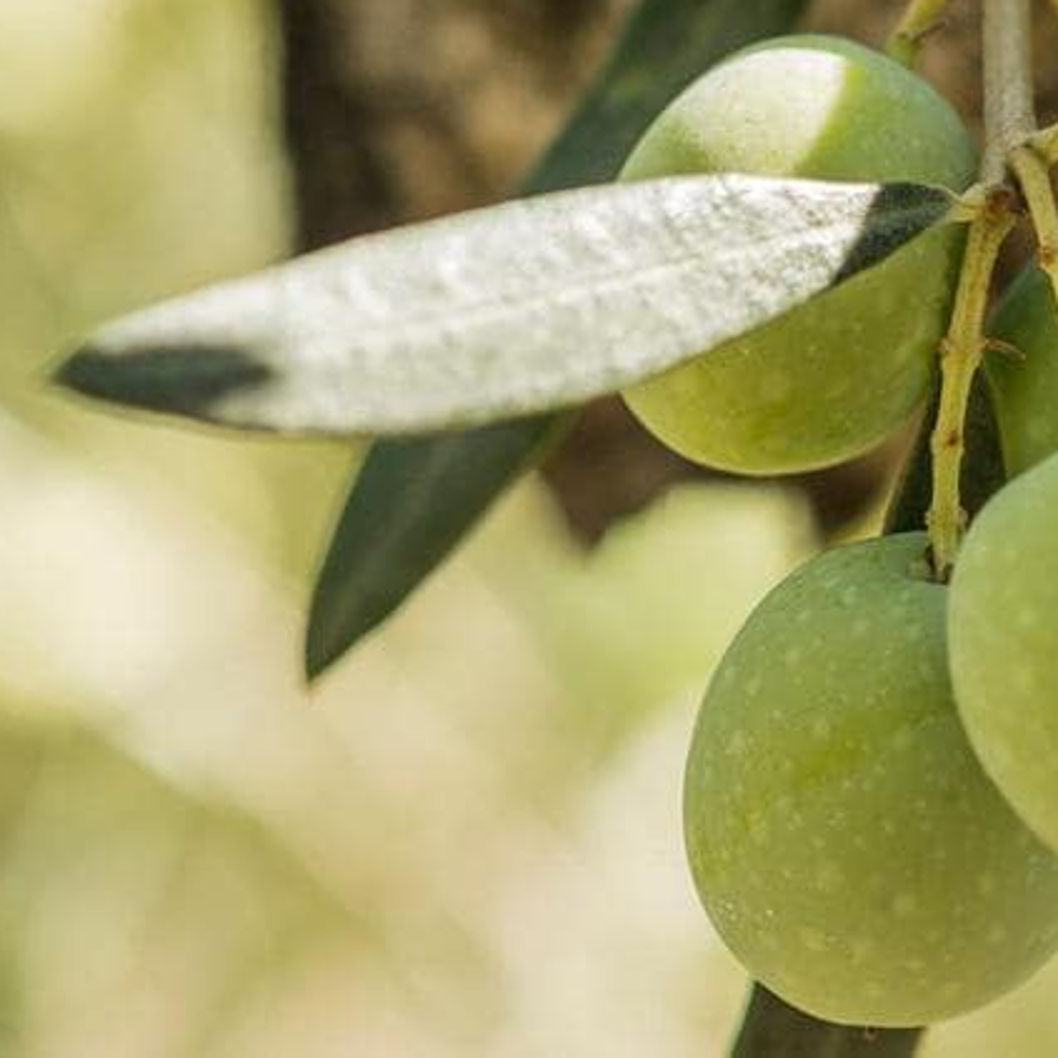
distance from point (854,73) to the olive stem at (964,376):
0.8 inches
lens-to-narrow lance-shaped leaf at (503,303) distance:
6.1 inches
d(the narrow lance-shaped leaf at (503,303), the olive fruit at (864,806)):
1.2 inches
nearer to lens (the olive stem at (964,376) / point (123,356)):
point (123,356)
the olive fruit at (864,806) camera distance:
6.4 inches
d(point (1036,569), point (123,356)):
1.6 inches
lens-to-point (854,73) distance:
7.1 inches
